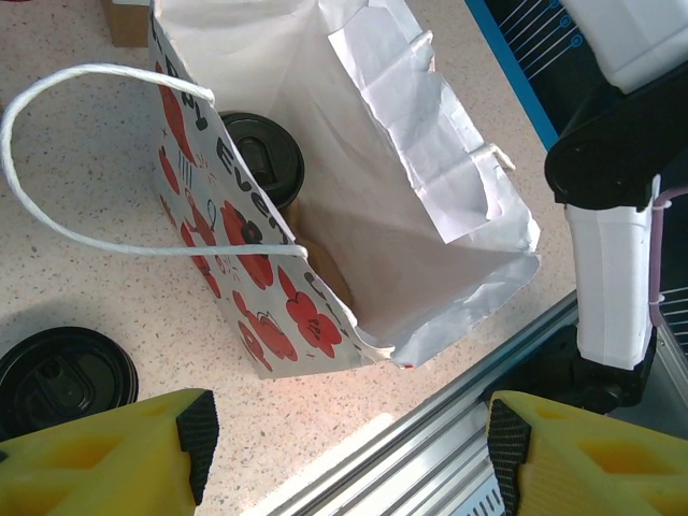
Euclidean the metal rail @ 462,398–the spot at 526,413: 44.7 cm
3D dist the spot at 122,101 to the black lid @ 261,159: 20.4 cm
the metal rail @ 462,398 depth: 48.9 cm
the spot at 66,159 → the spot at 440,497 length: 50.2 cm
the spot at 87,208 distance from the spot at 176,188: 12.8 cm
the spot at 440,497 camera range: 44.2 cm
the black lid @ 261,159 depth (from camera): 32.4 cm
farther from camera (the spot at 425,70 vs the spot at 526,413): the spot at 425,70
